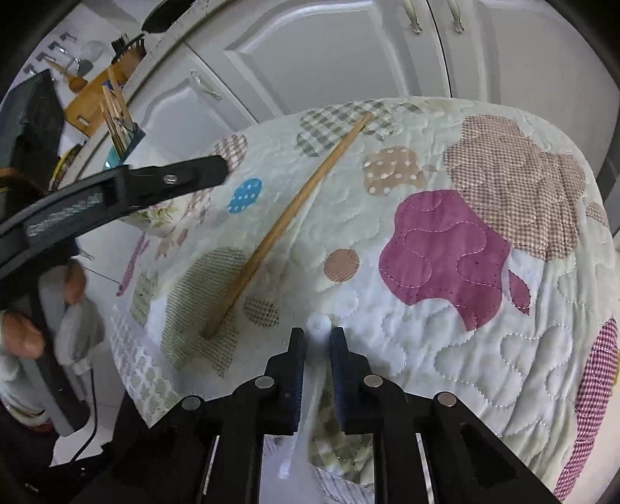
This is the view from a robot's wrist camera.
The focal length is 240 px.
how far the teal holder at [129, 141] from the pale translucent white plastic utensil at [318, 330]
11.2 in

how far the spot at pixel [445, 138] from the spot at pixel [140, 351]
14.3 in

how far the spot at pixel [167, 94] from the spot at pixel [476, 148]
26.6 in

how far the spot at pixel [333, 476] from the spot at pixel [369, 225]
5.9 in

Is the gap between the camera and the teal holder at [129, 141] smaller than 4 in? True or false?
false

